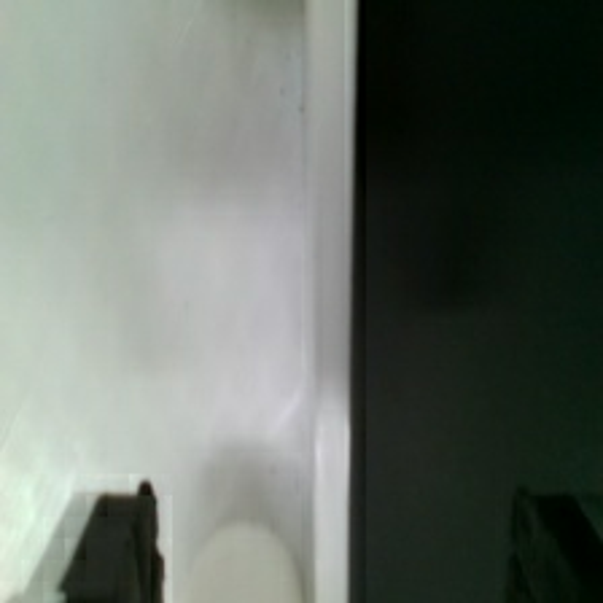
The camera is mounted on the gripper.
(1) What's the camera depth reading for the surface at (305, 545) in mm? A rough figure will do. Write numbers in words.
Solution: one hundred seventeen millimetres
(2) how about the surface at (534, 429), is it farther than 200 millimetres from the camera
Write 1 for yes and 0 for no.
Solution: 0
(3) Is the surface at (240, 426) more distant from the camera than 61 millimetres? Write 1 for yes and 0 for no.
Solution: 1
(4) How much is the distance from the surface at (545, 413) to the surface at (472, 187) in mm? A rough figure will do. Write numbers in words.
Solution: forty-three millimetres
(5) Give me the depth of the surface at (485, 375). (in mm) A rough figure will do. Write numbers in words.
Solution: one hundred twelve millimetres
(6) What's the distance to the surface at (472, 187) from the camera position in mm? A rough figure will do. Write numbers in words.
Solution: one hundred one millimetres
